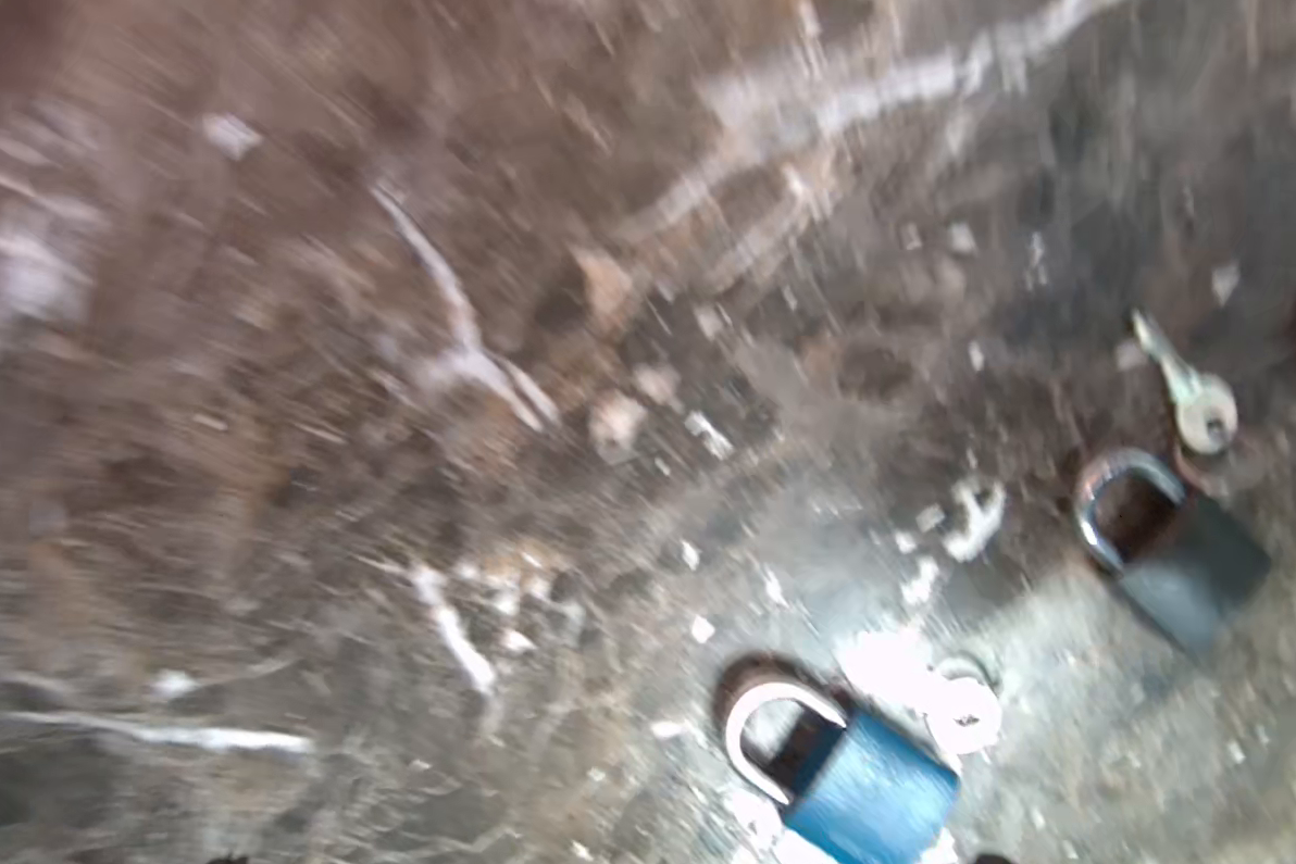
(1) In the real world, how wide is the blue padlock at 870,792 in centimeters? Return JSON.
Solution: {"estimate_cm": 3.6}
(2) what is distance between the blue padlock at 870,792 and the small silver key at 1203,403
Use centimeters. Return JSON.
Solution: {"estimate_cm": 13.1}
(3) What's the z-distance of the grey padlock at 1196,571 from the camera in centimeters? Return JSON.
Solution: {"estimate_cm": 18.8}
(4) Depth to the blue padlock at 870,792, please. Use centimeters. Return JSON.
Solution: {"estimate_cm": 19.6}
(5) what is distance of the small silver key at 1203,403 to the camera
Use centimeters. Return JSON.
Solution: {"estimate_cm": 19.4}
